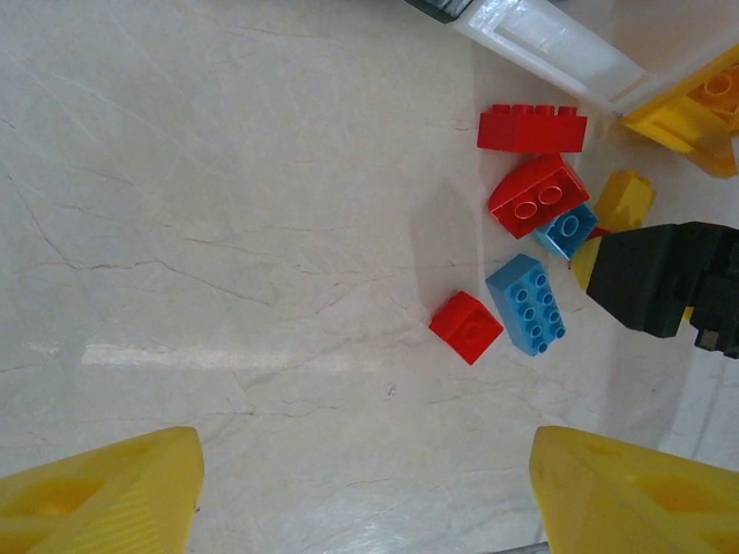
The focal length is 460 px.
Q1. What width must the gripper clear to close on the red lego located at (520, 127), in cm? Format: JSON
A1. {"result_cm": 2.5}

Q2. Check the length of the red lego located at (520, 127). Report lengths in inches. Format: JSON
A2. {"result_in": 2.2}

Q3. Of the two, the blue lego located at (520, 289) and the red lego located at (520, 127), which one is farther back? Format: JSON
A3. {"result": "blue lego"}

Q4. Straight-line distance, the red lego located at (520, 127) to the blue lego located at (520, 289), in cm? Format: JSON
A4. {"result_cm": 9.8}

